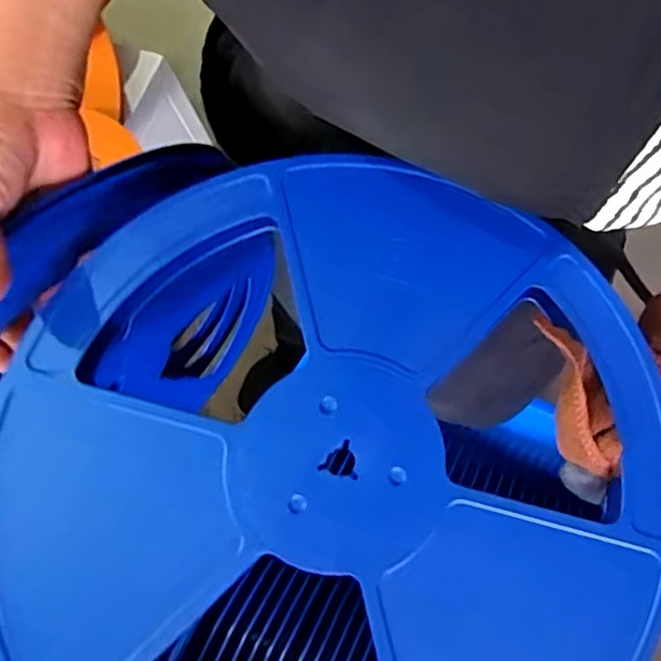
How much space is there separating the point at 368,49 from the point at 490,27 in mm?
56

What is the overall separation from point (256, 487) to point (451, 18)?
0.215 meters

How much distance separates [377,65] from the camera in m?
0.250

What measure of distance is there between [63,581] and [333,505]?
12.0 centimetres

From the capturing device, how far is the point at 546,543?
28.6 cm

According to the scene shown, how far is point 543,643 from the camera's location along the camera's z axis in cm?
27.4

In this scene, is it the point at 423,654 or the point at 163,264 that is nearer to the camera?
the point at 423,654

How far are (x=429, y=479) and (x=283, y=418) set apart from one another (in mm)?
76

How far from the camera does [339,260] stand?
330 mm

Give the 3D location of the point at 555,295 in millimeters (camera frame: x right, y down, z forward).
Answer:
(119, -18, 314)

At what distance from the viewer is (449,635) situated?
280mm

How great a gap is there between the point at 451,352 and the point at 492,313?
0.030 metres

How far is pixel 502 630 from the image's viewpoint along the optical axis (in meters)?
0.279

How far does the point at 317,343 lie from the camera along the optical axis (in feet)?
1.055

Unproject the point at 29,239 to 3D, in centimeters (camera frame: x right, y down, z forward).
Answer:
(-14.4, -4.6, 34.3)

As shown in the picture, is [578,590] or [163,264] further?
[163,264]

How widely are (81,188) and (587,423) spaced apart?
28.6cm

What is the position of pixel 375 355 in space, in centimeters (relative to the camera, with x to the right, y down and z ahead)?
(2.6, 1.2, 31.7)

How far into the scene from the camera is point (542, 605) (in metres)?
0.279

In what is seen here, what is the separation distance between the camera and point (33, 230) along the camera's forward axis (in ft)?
1.129
